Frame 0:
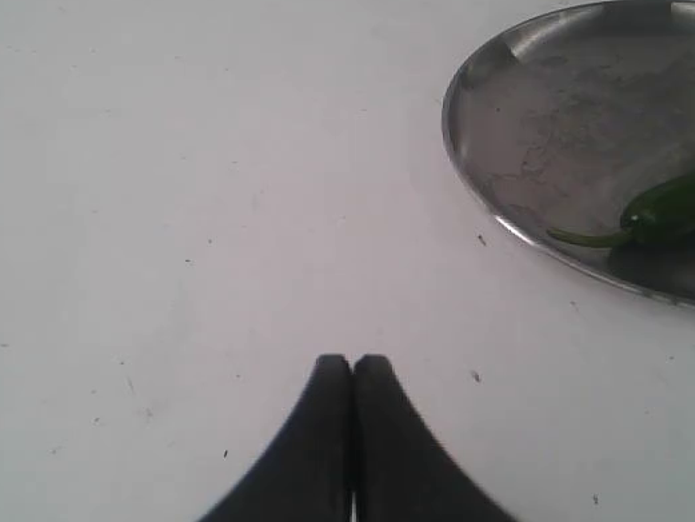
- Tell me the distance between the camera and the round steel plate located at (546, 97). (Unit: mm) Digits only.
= 376
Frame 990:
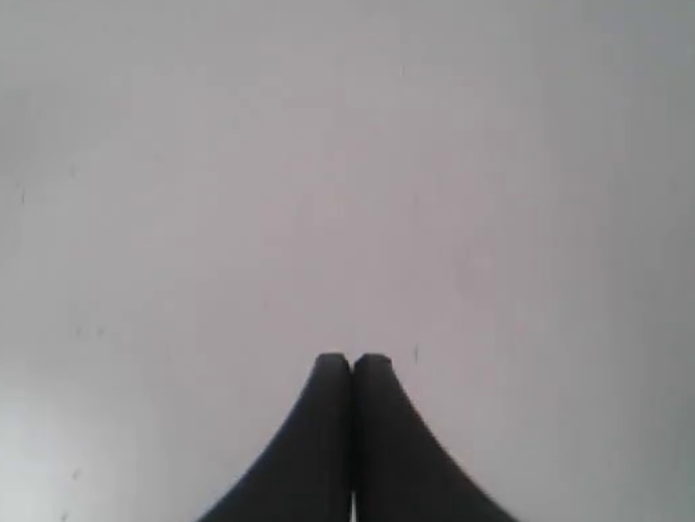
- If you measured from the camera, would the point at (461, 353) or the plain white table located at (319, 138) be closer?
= point at (461, 353)
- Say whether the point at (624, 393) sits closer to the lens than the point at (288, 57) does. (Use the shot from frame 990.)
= Yes.
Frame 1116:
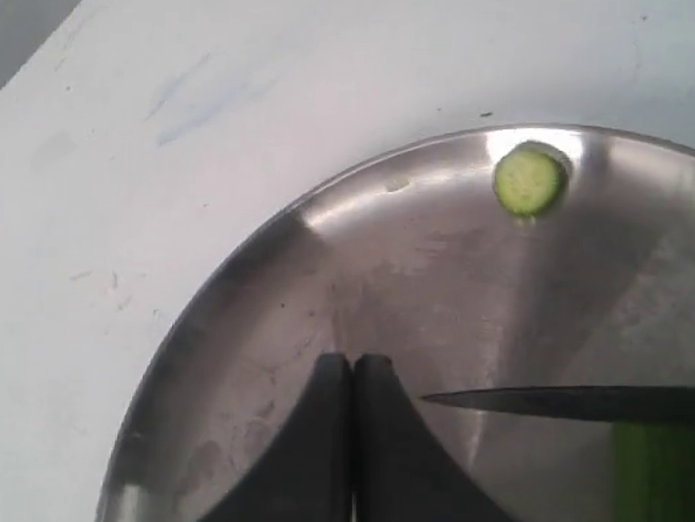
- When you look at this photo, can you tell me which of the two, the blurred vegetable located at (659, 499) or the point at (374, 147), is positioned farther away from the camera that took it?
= point at (374, 147)
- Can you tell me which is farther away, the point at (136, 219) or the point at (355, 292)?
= point at (136, 219)
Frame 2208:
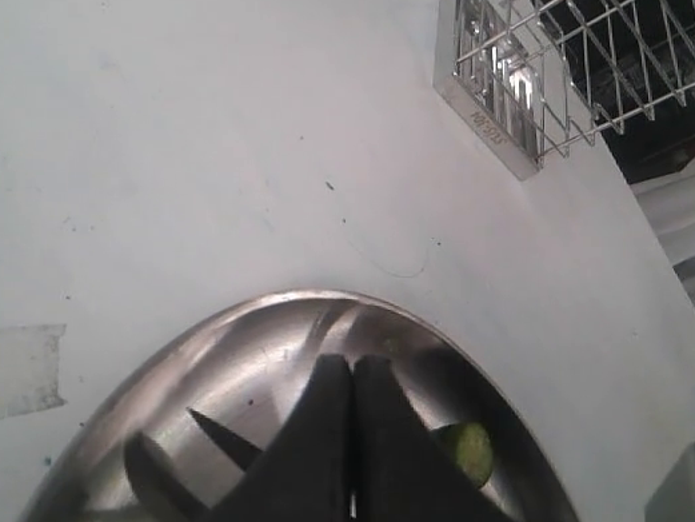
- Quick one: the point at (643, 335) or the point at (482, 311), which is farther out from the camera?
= point at (643, 335)
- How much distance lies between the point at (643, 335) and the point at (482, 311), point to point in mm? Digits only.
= 236
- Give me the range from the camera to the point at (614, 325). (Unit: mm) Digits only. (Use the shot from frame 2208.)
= 461
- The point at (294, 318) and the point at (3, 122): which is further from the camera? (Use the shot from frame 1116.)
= point at (3, 122)
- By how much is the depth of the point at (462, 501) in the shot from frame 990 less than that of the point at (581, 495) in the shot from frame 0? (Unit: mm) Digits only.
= 150
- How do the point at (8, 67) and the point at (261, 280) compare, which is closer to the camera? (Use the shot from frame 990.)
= point at (261, 280)
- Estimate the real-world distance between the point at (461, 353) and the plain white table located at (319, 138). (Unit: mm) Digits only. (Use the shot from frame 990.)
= 112
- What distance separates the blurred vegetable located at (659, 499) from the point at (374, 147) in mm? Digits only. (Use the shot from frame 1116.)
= 173
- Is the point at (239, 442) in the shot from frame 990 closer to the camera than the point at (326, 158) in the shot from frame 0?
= Yes.
